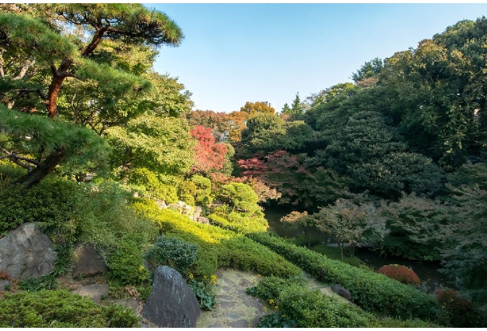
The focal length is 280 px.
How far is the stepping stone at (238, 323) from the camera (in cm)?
439.1
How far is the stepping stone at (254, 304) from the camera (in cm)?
505.1
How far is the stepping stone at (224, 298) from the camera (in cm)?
518.4
